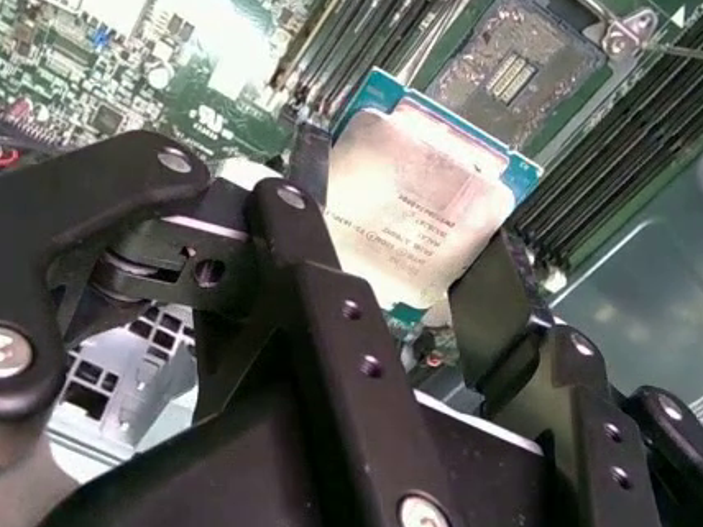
Given 0.07 m, is the small flat square cpu located at (424, 209) nearer the camera than that?
(A) Yes (B) No
=> B
Would you say the spot at pixel (587, 511) sits under 0.04 m away from the camera?
(A) No (B) Yes
=> A
Estimate the true distance between the small flat square cpu located at (424, 209) and the spot at pixel (582, 421).
(A) 0.068 m (B) 0.118 m
=> A
How far away does the spot at pixel (582, 421) sit from the point where this was shot?
(A) 0.705 m (B) 0.095 m (C) 0.362 m (D) 0.185 m
=> B
Estimate the distance between the camera and the spot at pixel (687, 224).
(A) 0.167 m (B) 0.273 m (C) 0.446 m (D) 0.730 m
=> B
Give me the depth of the spot at pixel (337, 9).
(A) 0.250 m (B) 0.445 m
=> A
Distance of the spot at pixel (339, 352) from the lens?
(A) 0.051 m (B) 0.079 m
=> B
